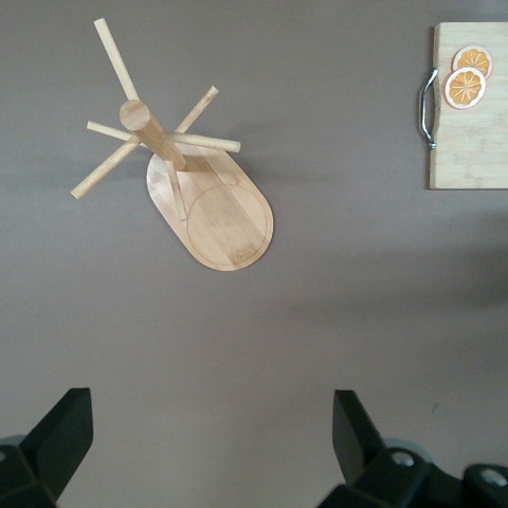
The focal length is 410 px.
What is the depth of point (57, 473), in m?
0.124
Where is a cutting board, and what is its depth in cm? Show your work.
Pixel: (478, 153)
Edge pixels: (501, 22), (501, 187)
Apparent size = 187 - 22 = 165 px
Real size ≈ 23.7 cm
Distance from the camera = focal length × real size / apparent size = 410 × 23.7 / 165 = 58.9 cm
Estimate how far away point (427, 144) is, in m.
0.619
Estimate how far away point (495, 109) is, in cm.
60.1
